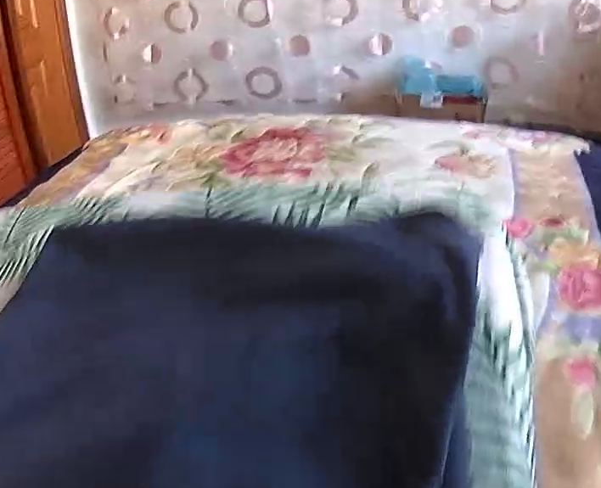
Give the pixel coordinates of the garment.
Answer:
[205,409]

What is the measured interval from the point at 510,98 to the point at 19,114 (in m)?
1.62

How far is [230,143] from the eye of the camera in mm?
1344

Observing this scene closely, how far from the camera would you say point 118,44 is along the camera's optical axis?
2103mm

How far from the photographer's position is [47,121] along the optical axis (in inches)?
80.55

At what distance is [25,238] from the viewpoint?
0.43m

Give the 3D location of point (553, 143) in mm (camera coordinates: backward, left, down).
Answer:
(-1227, -620, -283)

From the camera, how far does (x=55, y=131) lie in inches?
82.93

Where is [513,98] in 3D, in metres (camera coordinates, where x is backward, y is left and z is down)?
(-1.812, -0.753, -0.579)

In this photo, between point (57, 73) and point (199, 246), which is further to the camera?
point (57, 73)

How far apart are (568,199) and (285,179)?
57.4 cm

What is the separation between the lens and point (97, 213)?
1.420 feet

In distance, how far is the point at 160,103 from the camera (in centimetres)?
220.8

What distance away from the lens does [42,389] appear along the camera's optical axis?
0.22 meters

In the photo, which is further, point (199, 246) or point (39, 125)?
point (39, 125)

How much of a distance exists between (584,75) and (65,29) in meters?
2.09

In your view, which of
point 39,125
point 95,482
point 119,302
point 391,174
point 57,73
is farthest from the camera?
point 57,73

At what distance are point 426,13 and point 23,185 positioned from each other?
4.709 ft
